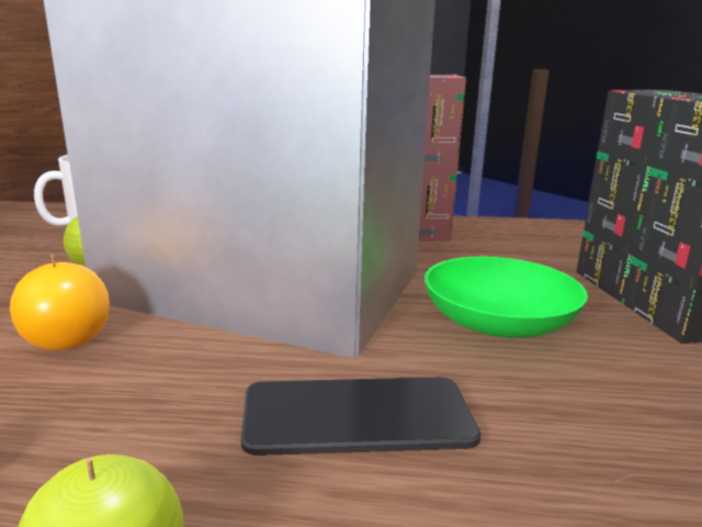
Give the depth of the box located at <682, 210> relative to the camera. 20.0 in from the camera.
Checking: how far is point <80, 94> from my camera right now? The camera is 19.0 in from point <80, 94>.
From the camera's point of view, which is nearer: the bowl located at <505, 295> or the phone located at <357, 416>? The phone is in front.
what depth is point <388, 433> at It's roughly 14.7 in from the lens.
How far back from the lens is point <365, 417>? Somewhere near 15.3 in.
Which is nearer to the camera, would you say: point <313, 247> or point <154, 509>? Point <154, 509>.
